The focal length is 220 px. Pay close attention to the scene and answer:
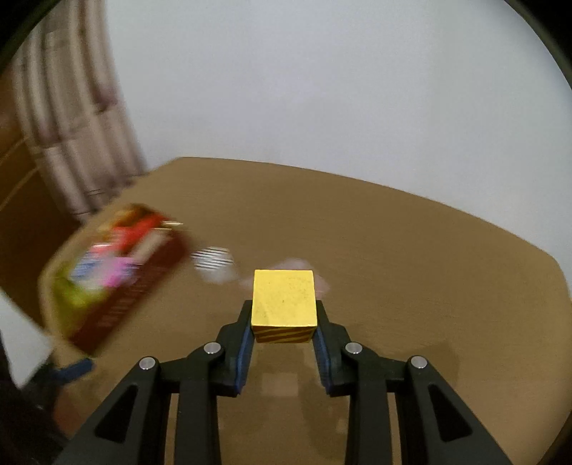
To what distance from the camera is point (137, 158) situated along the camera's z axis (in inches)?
31.04

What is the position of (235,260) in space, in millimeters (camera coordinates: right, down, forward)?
(-67, 31, 320)

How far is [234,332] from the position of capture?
0.088 meters

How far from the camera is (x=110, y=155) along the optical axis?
0.683 m

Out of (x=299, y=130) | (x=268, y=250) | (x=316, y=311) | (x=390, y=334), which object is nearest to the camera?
(x=316, y=311)

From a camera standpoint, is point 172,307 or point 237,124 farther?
point 237,124

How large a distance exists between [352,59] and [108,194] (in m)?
1.025

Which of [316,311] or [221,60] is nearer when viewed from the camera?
[316,311]

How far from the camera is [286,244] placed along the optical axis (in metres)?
0.342

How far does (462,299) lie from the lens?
9.20 inches

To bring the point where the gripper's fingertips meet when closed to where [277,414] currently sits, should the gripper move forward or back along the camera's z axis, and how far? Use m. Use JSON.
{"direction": "forward", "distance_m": 0.034}

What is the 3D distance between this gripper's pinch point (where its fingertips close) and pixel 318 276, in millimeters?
171

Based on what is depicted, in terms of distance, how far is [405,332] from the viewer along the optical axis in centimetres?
21.7

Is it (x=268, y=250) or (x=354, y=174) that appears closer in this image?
(x=268, y=250)

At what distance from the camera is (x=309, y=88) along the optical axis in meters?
0.388

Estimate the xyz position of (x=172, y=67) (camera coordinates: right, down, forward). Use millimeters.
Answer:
(-322, -514, 440)

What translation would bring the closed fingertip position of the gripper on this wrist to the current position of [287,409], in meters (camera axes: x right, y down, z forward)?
(0.006, 0.129, 0.038)

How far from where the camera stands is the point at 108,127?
616 millimetres

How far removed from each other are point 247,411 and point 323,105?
53.4 centimetres

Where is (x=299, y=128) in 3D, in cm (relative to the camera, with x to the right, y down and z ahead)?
(4.5, -26.5, 47.2)

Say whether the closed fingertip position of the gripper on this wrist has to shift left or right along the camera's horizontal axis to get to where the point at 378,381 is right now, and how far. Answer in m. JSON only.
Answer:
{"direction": "right", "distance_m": 0.031}

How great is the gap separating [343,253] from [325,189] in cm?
19.9

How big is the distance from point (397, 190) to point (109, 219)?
28.36 inches

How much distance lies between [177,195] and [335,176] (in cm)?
39.3

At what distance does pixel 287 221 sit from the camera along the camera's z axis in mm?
385

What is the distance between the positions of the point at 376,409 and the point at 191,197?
1.661 feet

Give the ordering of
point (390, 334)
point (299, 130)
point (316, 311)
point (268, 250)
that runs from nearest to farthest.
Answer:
point (316, 311) → point (390, 334) → point (268, 250) → point (299, 130)
